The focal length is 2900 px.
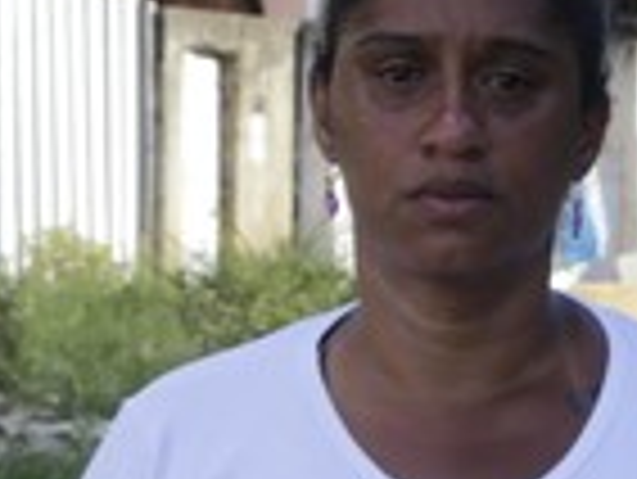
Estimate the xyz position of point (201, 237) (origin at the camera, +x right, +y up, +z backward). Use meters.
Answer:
(-0.73, 0.01, -18.52)

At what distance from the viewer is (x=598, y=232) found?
21.0 m

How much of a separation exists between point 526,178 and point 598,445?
0.75 ft

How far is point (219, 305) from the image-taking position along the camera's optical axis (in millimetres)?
15320

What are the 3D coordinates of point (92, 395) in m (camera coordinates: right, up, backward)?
(-0.95, -0.67, -12.62)

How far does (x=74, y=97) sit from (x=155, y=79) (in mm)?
1007

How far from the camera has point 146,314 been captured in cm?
1421

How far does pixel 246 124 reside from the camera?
18951mm

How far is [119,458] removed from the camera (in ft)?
7.58

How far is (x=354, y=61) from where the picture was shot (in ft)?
7.74

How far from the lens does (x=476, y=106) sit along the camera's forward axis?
7.57ft

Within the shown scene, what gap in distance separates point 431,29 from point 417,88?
48 millimetres

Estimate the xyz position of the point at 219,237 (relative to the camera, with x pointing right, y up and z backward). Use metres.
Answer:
(-0.60, 0.01, -18.14)

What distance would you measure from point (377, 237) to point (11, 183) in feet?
46.0

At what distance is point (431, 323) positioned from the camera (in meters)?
2.35

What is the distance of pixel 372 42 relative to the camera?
235 cm
